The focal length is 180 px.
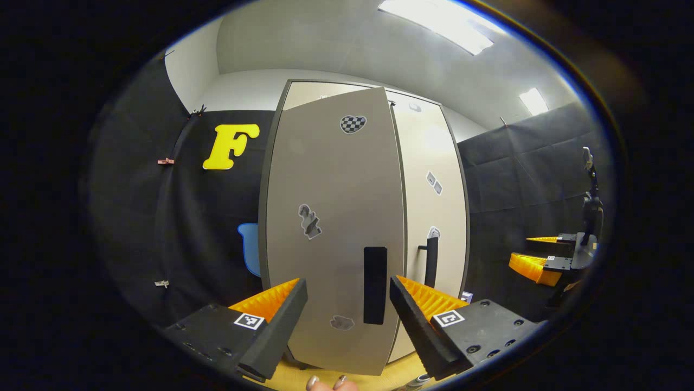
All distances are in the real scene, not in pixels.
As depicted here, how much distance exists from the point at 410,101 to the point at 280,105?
0.417 m

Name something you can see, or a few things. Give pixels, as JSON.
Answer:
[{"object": "grey cabinet", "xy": [374, 97]}]

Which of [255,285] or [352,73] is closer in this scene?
[255,285]

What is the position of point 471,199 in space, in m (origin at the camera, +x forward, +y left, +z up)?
(1.262, -1.125, -0.010)

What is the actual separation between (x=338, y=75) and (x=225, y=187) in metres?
1.538

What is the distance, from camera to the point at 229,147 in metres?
0.738

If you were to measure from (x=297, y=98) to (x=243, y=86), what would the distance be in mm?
1200

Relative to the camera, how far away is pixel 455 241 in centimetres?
39.3

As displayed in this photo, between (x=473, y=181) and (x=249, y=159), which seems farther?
(x=473, y=181)

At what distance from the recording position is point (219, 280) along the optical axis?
1.921 ft

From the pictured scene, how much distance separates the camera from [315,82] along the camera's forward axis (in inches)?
16.71

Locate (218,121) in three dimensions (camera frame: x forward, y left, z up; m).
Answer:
(0.729, 0.761, 0.518)

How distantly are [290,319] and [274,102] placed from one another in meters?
1.375

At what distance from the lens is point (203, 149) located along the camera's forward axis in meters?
0.667

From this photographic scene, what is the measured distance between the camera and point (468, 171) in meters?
1.286

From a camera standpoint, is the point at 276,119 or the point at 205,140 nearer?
the point at 276,119

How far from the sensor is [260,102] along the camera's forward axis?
3.235 ft

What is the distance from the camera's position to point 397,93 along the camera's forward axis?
1.538ft
